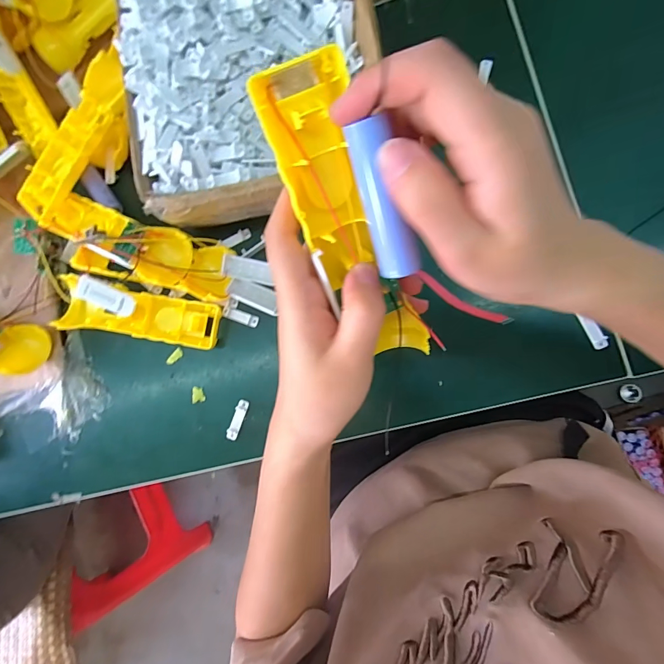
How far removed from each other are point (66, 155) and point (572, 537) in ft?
1.74

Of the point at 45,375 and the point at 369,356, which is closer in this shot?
the point at 369,356

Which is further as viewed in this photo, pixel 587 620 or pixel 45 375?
pixel 45 375

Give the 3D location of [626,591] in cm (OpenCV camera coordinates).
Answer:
(15.3, 13.5, 19.9)

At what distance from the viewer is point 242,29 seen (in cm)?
31.6

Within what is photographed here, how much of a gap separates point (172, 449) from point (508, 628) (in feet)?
1.00

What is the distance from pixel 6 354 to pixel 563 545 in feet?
1.64

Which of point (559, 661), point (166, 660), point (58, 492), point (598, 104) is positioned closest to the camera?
point (559, 661)

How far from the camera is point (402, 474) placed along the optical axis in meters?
0.39

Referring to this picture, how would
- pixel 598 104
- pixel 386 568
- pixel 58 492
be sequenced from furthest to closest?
1. pixel 58 492
2. pixel 598 104
3. pixel 386 568

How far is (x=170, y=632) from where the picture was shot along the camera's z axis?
1.19 meters

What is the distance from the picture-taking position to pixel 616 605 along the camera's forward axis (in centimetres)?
19.5

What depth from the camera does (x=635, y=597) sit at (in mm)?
195

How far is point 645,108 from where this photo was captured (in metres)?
0.33

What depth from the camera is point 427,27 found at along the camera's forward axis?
366 millimetres

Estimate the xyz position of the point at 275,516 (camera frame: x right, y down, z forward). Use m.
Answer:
(-0.037, 0.121, 0.252)

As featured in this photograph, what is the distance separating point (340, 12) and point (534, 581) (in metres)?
0.44

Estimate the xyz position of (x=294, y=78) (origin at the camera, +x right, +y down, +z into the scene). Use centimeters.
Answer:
(-1.7, -11.2, 16.9)

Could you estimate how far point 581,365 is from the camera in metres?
0.33

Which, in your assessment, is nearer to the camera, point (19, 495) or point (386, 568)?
point (386, 568)

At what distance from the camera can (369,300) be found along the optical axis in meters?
0.18

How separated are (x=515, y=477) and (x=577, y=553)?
0.316ft

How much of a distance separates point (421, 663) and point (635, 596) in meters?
0.12
